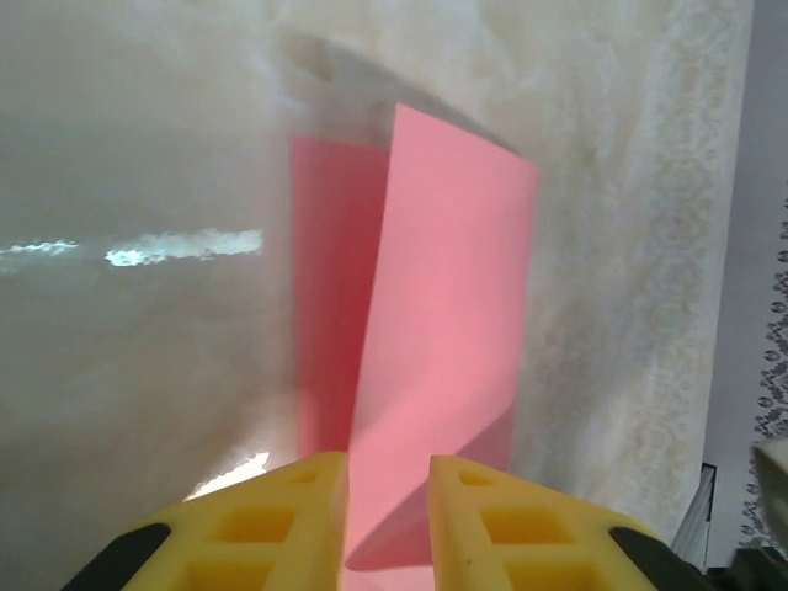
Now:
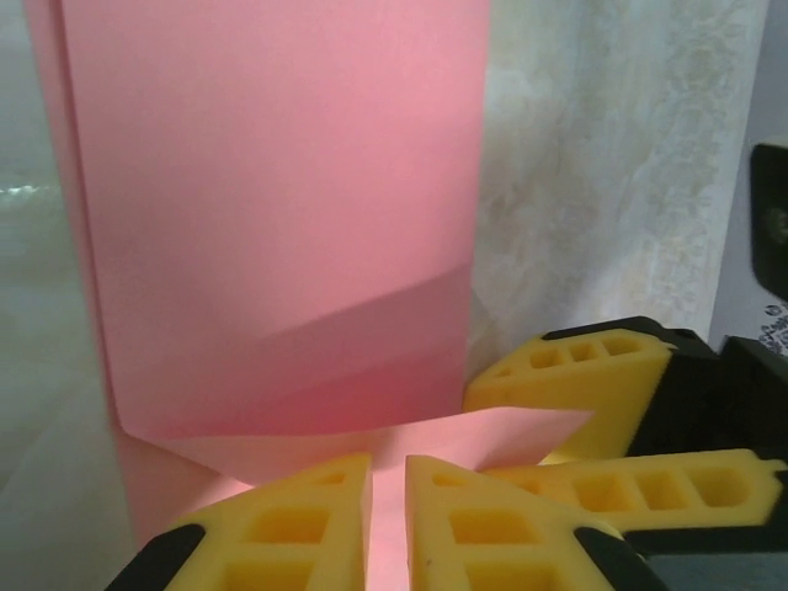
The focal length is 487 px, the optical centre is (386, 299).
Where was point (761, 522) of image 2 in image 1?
out of view
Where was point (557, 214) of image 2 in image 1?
[573, 354]
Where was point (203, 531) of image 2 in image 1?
on the gripper
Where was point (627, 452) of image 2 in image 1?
hidden
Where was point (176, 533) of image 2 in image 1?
on the gripper
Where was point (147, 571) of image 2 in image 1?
on the gripper
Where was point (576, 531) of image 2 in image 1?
on the gripper
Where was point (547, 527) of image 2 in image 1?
on the gripper
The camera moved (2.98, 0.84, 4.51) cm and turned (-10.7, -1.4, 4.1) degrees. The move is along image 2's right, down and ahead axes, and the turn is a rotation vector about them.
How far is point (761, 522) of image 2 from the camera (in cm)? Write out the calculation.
Same point in image 1: out of view, so can't triangulate
Estimated depth ~ 7.7 cm
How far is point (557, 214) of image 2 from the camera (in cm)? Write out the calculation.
Same point in image 1: (573, 354)
Lens distortion: small
Without the rotation = (573, 354) rotated by (10.7, 1.4, -4.1) degrees = (587, 249)
Shift in y = 249 - 214 = 35 px
Pixels from centre = 249 - 299 = -50 px
Depth = (focal length * move down - pixels from centre * move ahead) / shift = (487 * 0.84 - (-50) * 4.51) / 35 = (409.08 - (-225.5)) / 35 = 634.58 / 35 = 18.1 cm
